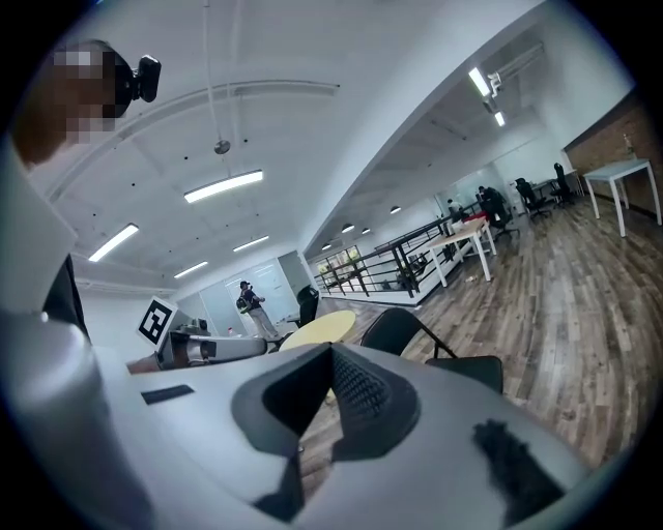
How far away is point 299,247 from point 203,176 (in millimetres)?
4052

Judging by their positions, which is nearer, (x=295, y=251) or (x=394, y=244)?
(x=394, y=244)

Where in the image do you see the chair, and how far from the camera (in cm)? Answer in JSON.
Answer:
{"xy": [440, 347], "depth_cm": 67.9}

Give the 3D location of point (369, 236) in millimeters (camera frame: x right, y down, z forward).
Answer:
(1555, -1349, 6739)

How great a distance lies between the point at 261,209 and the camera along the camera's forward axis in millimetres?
4486

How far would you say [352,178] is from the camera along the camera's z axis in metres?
2.242

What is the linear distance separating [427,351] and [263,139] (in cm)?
382.5

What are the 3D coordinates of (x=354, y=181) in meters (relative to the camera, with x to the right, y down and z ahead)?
(0.323, -1.337, 2.253)

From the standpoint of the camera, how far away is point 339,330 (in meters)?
0.915

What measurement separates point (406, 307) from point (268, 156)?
378.6 cm

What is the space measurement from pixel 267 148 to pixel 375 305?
371.6 cm

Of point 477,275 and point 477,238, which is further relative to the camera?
point 477,275

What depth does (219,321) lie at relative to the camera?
4.781m

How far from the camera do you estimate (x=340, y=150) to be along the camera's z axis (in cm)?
224.1

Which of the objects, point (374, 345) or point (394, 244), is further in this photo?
point (394, 244)

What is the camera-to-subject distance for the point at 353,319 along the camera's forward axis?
989mm

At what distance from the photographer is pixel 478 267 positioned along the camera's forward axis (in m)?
2.131

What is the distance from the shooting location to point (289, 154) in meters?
2.801
